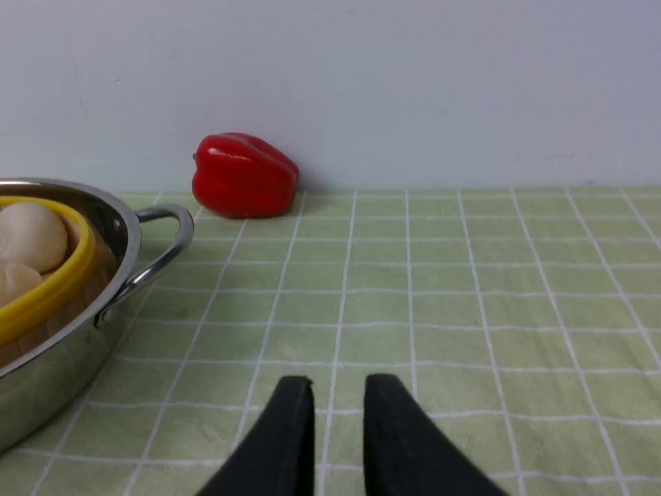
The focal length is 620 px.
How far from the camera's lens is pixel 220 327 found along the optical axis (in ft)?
1.366

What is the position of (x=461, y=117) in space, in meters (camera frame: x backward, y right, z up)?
(-0.556, 0.115, 0.115)

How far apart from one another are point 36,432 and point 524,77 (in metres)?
0.449

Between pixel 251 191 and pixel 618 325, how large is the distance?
0.986 feet

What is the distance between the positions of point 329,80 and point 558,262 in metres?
0.244

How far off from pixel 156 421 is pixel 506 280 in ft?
0.835

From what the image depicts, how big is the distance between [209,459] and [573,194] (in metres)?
0.399

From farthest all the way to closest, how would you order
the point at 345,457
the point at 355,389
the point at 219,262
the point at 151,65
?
the point at 151,65
the point at 219,262
the point at 355,389
the point at 345,457

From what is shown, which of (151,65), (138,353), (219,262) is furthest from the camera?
(151,65)

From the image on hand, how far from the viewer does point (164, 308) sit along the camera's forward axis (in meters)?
0.439

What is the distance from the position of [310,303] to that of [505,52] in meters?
0.268

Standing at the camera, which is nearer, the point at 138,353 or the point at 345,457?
the point at 345,457

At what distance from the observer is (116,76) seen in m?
0.563

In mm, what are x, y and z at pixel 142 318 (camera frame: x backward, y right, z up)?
(-431, -131, -49)

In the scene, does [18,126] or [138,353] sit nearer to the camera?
[138,353]

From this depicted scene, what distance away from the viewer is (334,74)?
1.786 ft

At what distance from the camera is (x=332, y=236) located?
519 millimetres

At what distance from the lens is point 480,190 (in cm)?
57.9

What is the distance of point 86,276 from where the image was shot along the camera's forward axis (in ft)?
1.163

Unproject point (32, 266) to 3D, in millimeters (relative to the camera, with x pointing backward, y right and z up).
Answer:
(-399, -192, -12)

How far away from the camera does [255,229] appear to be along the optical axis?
1.759 feet

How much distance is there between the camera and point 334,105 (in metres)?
0.560

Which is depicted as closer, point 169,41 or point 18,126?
point 169,41
